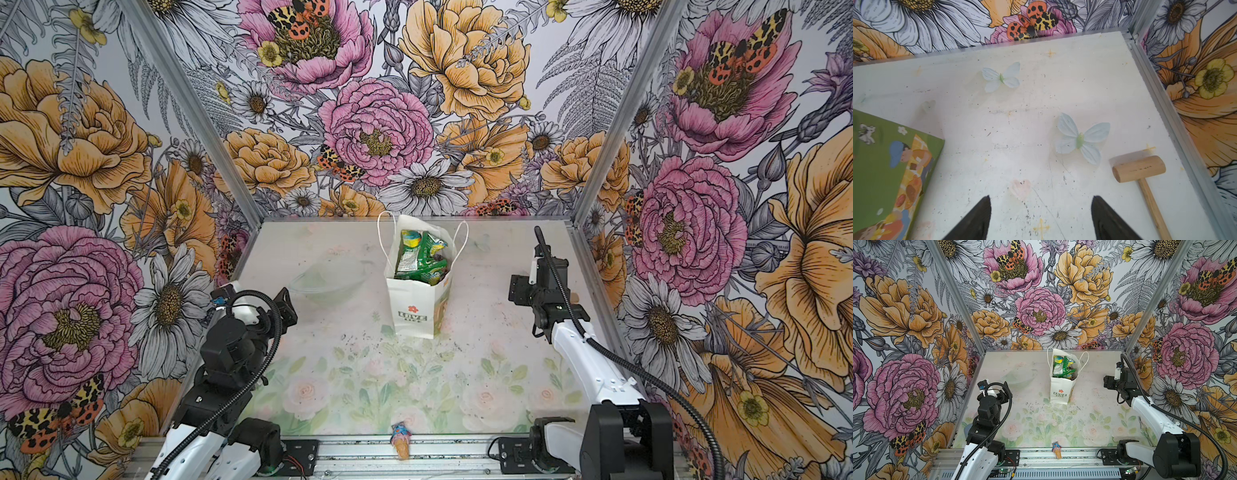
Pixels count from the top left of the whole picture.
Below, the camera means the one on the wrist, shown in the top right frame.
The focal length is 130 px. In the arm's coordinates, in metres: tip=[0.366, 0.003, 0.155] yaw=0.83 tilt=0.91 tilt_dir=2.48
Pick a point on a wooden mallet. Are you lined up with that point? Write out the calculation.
Wooden mallet: pixel (1138, 171)
Going straight down, the gripper lands at: (1048, 198)
Error right in the picture ≈ 0.144 m
Error up in the picture ≈ 0.034 m
Picture right, in the arm's axes = (cos(yaw), sin(yaw)) = (cos(0.83), sin(0.83)) = (0.675, 0.738)
Picture up, in the arm's axes = (-sin(yaw), cos(yaw)) = (-0.738, 0.675)
Move = error right × picture right + error up × picture up = 0.144 × (0.675, 0.738) + 0.034 × (-0.738, 0.675) = (0.072, 0.129) m
New position = tip + move = (0.366, 0.003) + (0.072, 0.129) = (0.438, 0.132) m
Length of the move = √(0.072² + 0.129²) = 0.148 m
Lined up (within 0.02 m)? 0.148 ≥ 0.02, so no
